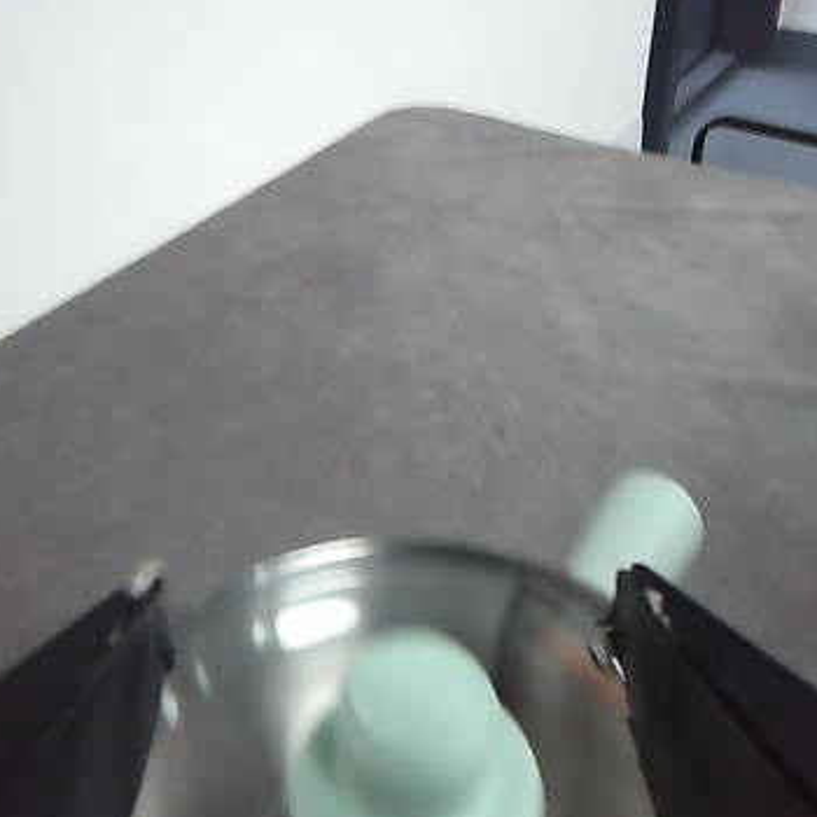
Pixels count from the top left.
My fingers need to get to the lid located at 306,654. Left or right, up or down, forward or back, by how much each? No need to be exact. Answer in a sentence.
For the tool tip to get to the lid located at 306,654, move it 23 mm to the left, 100 mm down and 125 mm forward.
